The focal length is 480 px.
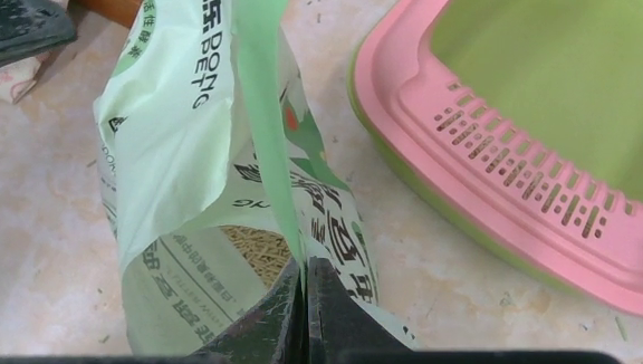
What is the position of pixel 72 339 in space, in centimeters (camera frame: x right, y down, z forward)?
(-18.4, 11.7, 35.1)

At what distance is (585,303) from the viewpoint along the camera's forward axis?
356mm

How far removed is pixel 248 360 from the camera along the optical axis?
0.242 ft

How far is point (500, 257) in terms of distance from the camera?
35.4 centimetres

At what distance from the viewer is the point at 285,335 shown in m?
0.087

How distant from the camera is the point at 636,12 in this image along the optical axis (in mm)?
465

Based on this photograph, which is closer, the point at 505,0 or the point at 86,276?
the point at 86,276

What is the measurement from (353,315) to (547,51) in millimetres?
433

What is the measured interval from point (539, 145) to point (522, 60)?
16.6 cm

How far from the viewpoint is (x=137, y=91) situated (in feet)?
0.576

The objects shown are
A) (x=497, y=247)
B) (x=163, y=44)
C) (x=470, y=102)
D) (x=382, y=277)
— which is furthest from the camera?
(x=382, y=277)

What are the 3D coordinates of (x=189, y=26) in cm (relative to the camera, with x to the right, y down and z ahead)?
(-4.4, -5.2, 16.4)

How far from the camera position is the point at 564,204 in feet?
0.940

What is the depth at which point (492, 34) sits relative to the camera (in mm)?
458

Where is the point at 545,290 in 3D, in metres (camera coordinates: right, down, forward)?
(0.169, 0.082, 0.360)

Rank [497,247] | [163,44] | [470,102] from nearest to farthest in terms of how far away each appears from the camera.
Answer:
1. [163,44]
2. [470,102]
3. [497,247]

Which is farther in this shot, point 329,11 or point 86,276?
point 329,11

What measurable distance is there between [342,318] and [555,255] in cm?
23.1

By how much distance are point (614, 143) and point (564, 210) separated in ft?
0.556

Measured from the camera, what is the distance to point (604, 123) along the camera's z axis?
416 millimetres

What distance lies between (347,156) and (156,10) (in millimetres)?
255

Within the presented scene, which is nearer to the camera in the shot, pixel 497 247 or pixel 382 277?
pixel 497 247

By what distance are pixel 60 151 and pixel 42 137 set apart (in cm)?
2.3
